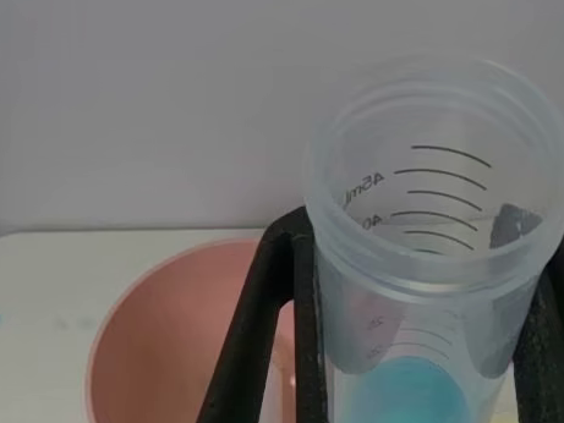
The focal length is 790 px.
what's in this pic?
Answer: A black gripper is holding a clear plastic tube with volume markings, with a round pink item on a white surface behind it.
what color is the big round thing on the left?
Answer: It's pink.
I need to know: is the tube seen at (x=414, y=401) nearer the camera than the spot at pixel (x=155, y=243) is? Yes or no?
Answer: Yes.
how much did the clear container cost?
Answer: Can't tell from the photo.
